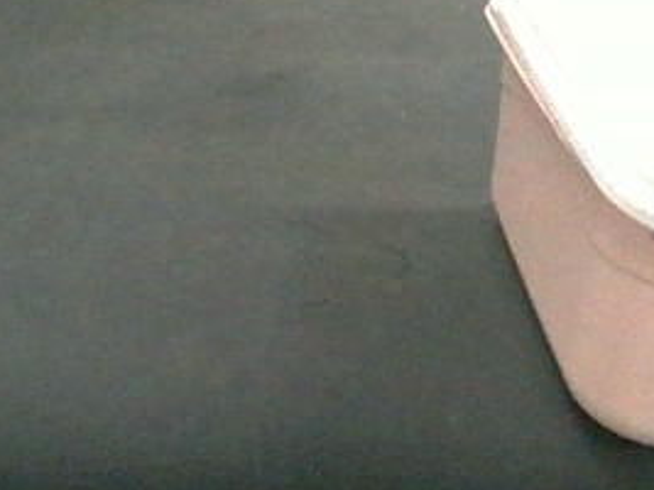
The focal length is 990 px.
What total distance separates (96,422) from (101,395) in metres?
0.02

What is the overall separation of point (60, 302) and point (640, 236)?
318 mm

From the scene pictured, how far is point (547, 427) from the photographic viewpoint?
49.9 cm

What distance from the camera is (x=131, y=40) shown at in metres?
1.05

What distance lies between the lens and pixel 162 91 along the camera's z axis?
91.0cm

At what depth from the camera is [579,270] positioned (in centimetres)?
47.8

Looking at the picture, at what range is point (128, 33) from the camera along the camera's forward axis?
3.503 feet

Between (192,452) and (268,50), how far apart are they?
64.8 centimetres

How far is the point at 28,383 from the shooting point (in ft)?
1.61

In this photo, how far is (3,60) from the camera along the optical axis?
0.96 m

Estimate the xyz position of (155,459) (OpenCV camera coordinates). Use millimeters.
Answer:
(-84, 103, 463)

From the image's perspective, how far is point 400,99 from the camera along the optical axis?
3.045 ft

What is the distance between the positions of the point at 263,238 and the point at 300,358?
0.14 meters

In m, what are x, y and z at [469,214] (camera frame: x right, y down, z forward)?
(0.095, -0.020, 0.709)

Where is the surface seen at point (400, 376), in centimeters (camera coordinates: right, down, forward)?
(3.6, 7.0, 52.5)

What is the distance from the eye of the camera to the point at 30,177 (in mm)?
720

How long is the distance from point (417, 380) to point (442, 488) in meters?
0.07
